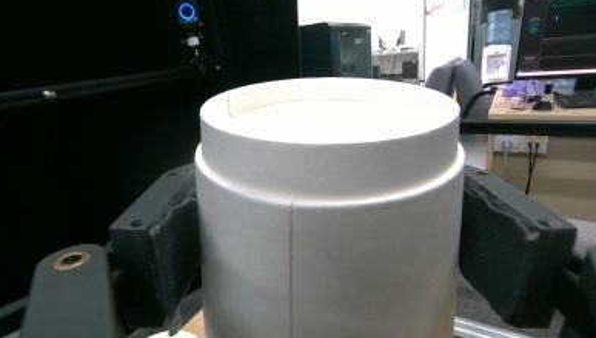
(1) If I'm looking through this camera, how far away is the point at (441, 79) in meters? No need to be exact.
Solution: about 3.1 meters
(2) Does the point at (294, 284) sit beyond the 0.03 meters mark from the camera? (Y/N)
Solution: Y
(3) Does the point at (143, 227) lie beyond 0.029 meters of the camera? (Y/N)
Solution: Y
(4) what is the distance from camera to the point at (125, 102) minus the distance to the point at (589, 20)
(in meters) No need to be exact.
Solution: about -0.3 meters
